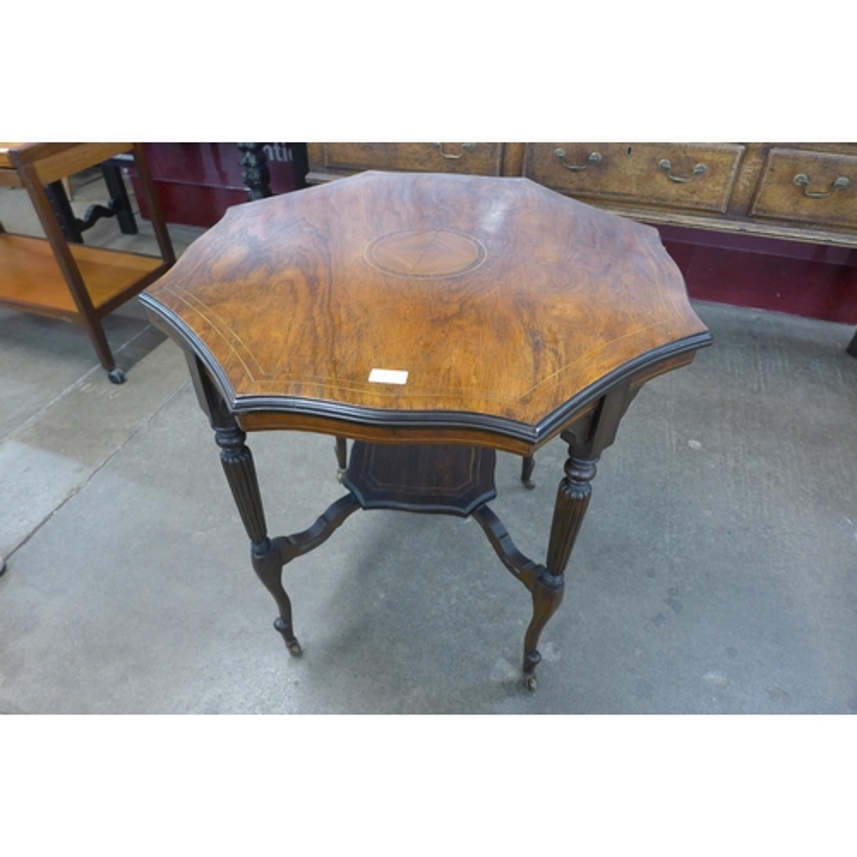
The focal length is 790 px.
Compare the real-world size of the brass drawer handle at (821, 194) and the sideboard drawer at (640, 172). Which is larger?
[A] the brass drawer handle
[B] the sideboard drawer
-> B
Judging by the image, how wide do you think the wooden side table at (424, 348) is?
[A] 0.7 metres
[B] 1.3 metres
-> A
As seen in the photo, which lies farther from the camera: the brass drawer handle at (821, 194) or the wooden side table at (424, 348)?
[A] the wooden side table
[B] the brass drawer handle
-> B
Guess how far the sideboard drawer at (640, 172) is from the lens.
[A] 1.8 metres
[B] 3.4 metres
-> A
